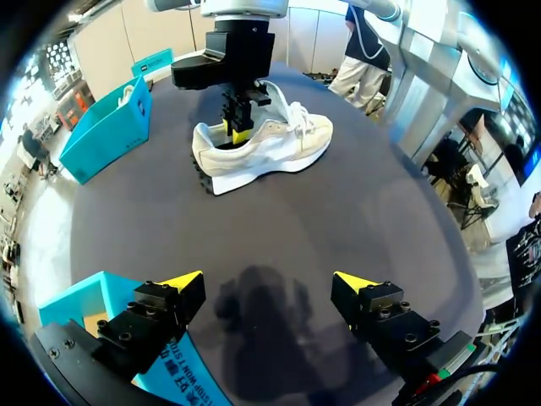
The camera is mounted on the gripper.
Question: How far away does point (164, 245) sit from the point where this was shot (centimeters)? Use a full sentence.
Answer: The z-distance from the camera to point (164, 245) is 26.6cm.

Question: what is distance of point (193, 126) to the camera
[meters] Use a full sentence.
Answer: Seen from the camera, point (193, 126) lies at a depth of 0.417m.

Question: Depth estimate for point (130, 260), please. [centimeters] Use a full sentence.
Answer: Point (130, 260) has a depth from the camera of 24.7cm.

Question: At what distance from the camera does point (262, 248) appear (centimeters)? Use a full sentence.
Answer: The range from the camera to point (262, 248) is 26.9cm.

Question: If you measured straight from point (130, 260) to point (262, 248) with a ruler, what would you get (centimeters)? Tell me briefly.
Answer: Straight-line distance, point (130, 260) to point (262, 248): 25.0cm.

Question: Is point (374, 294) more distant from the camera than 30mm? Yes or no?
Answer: yes

